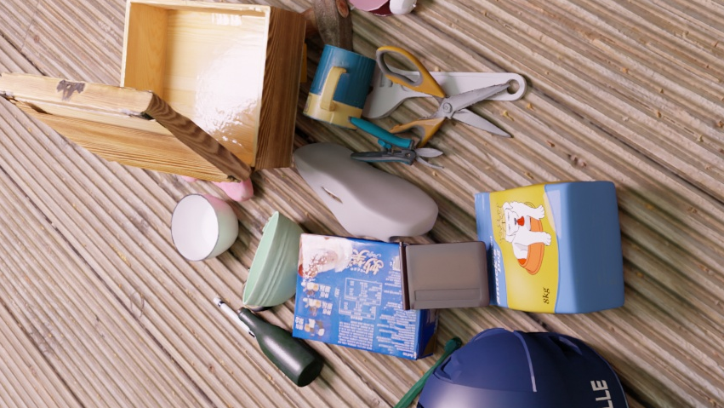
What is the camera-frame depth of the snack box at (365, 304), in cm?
112.2
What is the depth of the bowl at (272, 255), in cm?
120.2
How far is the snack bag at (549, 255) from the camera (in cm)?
98.4
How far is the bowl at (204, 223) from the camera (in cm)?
132.2
